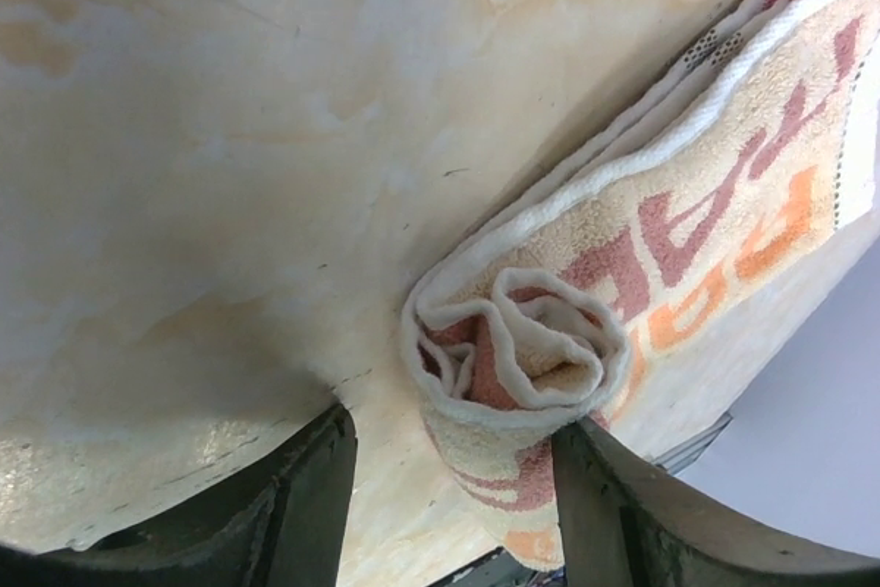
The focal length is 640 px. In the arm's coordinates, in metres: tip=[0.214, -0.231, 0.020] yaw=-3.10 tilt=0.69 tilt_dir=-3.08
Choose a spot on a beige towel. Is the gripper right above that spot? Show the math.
Beige towel: pixel (719, 181)
Going straight down, the gripper lands at: (447, 418)
Gap right in the image ≈ 0.084 m
Gap up in the image ≈ 0.032 m
Image right, in the arm's axes = (cos(yaw), sin(yaw)) = (cos(-3.10), sin(-3.10)) = (-0.999, -0.042)
Image up, in the arm's axes = (-sin(yaw), cos(yaw)) = (0.042, -0.999)
Move = gap right × image right + gap up × image up = 0.084 × (-0.999, -0.042) + 0.032 × (0.042, -0.999) = (-0.083, -0.035) m
New position = tip + move = (0.214, -0.231) + (-0.083, -0.035) = (0.131, -0.266) m
Length of the move = √((-0.083)² + (-0.035)²) = 0.090 m
Lined up (within 0.02 m)? 0.090 ≥ 0.02, so no
